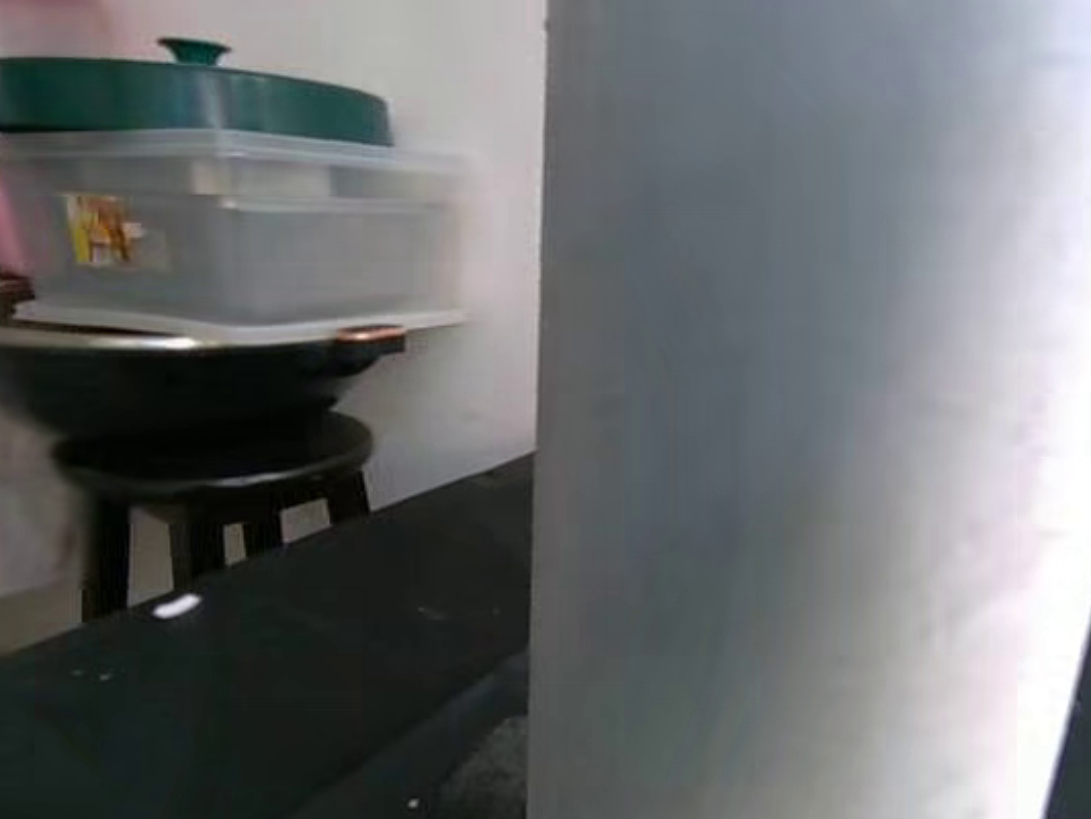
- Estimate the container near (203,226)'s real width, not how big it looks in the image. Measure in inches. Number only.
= 5.7
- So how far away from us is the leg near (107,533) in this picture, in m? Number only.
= 0.772
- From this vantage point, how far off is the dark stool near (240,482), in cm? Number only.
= 73.1
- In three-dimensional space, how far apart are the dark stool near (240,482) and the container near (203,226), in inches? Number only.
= 8.6
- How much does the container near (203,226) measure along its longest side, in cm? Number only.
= 38.7
